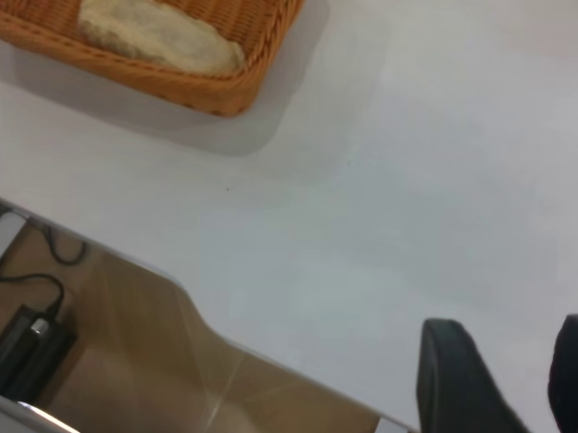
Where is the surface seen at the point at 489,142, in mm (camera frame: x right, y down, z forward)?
(169, -63, 481)

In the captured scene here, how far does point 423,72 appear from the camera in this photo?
50.8 cm

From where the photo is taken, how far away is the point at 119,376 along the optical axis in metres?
1.223

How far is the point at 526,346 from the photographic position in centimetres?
41.4

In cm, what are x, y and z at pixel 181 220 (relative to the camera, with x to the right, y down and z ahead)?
(-8.5, 0.3, 44.3)

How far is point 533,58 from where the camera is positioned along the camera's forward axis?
0.517m

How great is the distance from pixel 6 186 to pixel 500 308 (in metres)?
0.394

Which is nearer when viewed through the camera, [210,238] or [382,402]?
[382,402]

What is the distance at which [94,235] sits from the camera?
1.431 feet

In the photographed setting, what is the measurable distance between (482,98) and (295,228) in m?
0.205

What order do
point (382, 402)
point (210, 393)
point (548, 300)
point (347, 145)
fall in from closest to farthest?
1. point (382, 402)
2. point (548, 300)
3. point (347, 145)
4. point (210, 393)

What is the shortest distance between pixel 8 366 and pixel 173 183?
921 millimetres

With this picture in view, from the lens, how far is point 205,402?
1.205 m

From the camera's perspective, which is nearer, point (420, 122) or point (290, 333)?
point (290, 333)

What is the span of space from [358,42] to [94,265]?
992 mm

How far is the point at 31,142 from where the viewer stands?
466mm

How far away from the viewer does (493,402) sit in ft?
0.291

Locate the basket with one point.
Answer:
[223, 91]
